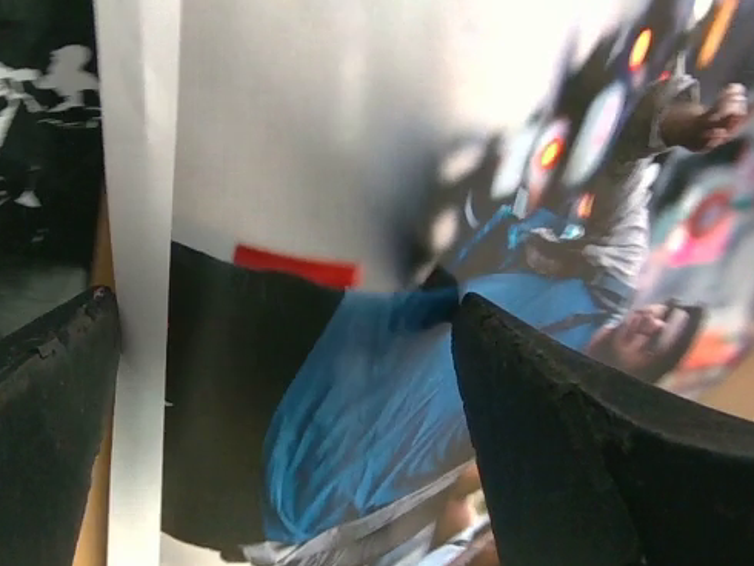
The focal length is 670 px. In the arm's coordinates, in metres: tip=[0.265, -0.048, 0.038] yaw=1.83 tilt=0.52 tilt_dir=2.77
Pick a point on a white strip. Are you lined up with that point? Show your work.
White strip: at (146, 126)
Going straight down, the gripper lands at: (271, 281)
Error right in the picture: about -0.025 m
Error up in the picture: about 0.040 m
Picture right, in the arm's axes = (cos(yaw), sin(yaw)) = (cos(1.83), sin(1.83)) = (-0.256, 0.967)
Picture up, in the arm's axes = (-sin(yaw), cos(yaw)) = (-0.967, -0.256)
Move = error right * picture right + error up * picture up = -0.025 * (-0.256, 0.967) + 0.040 * (-0.967, -0.256) = (-0.032, -0.034) m
New position = tip + move = (0.265, -0.048) + (-0.032, -0.034) = (0.233, -0.082) m
Distance to move = sqrt((-0.032)^2 + (-0.034)^2) = 0.047 m
Lined up (within 0.02 m)? 0.047 >= 0.02, so no
